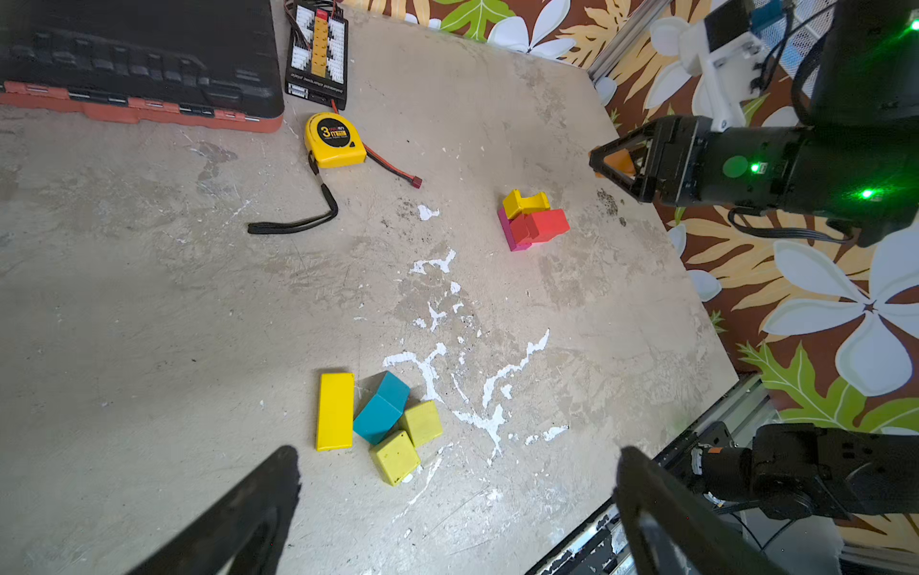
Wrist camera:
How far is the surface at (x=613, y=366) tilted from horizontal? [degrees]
0
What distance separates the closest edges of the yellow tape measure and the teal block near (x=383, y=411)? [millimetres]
219
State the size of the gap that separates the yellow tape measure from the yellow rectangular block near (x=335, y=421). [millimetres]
207
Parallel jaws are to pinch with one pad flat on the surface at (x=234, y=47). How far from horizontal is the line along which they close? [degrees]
89
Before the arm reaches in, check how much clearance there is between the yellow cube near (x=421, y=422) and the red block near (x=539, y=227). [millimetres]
227
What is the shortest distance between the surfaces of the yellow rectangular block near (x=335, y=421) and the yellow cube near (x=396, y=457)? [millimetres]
17
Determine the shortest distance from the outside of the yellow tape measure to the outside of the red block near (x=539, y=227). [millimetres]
200
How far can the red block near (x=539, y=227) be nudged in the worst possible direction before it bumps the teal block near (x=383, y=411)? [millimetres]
229
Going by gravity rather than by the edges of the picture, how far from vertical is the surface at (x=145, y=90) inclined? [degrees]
15
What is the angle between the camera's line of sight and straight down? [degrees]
35
